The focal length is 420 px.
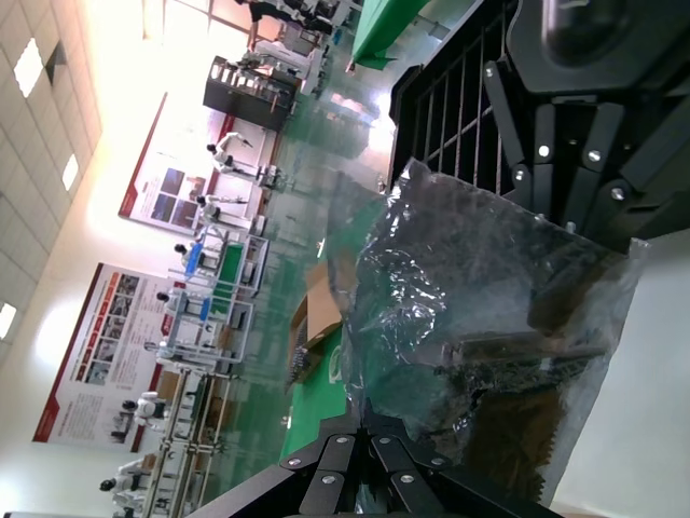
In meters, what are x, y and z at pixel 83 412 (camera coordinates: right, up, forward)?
(-3.862, -2.324, 6.251)

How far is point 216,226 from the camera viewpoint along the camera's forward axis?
6.79m

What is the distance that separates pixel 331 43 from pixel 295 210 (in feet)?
9.06

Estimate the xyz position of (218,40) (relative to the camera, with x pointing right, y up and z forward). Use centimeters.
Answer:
(-220.0, 384.4, 745.9)

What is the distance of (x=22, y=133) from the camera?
16.700 feet

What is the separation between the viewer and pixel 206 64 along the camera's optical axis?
305.18 inches

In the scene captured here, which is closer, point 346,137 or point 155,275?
point 346,137

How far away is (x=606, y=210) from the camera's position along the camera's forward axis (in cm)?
20.3

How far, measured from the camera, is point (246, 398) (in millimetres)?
5459

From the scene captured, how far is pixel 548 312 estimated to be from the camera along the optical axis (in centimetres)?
19.1

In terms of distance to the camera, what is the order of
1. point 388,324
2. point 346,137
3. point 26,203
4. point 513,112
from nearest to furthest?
point 388,324
point 513,112
point 346,137
point 26,203

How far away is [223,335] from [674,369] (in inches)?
254.77

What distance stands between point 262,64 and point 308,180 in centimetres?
265.2

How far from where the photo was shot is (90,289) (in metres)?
6.65

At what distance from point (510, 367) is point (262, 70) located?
7861 millimetres

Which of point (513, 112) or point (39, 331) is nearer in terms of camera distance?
point (513, 112)

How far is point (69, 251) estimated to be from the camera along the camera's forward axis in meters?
6.76

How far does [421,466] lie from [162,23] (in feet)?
28.52

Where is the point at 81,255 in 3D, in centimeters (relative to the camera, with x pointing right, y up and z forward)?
(-422.1, 2.9, 679.1)

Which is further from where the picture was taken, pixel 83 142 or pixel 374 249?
pixel 83 142

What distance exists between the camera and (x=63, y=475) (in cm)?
608.7

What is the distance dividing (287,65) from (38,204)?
412.2 cm

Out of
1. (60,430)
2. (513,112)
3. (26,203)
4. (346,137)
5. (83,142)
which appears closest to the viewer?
(513,112)
